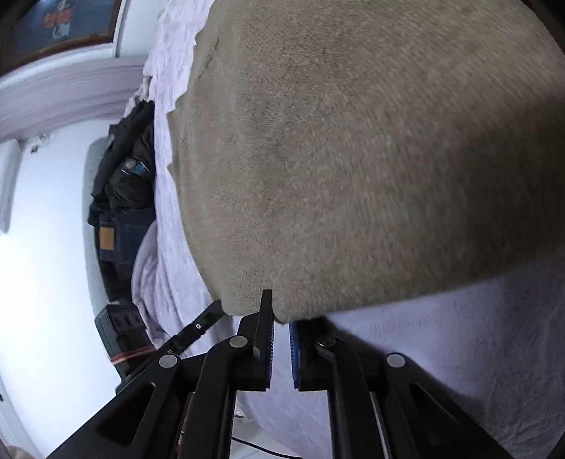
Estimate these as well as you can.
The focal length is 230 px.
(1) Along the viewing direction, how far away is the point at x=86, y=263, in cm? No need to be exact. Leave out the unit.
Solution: 102
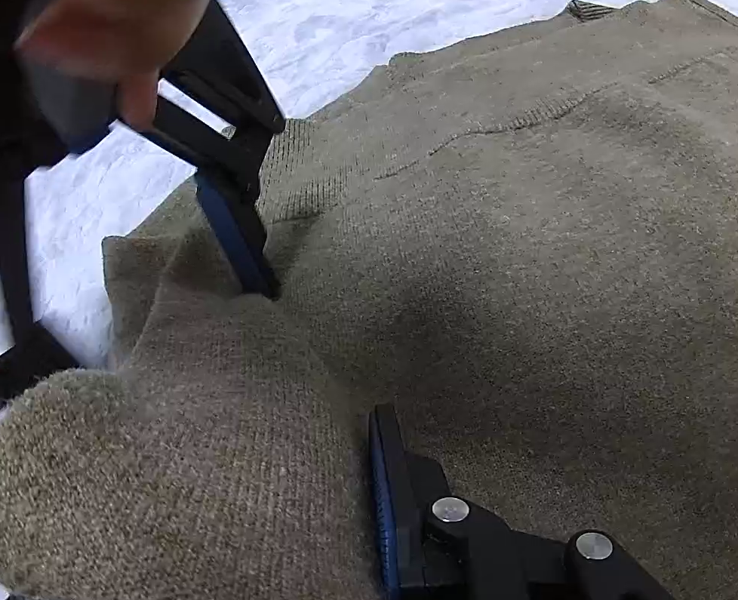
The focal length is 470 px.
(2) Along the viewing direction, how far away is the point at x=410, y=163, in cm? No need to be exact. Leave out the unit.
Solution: 19
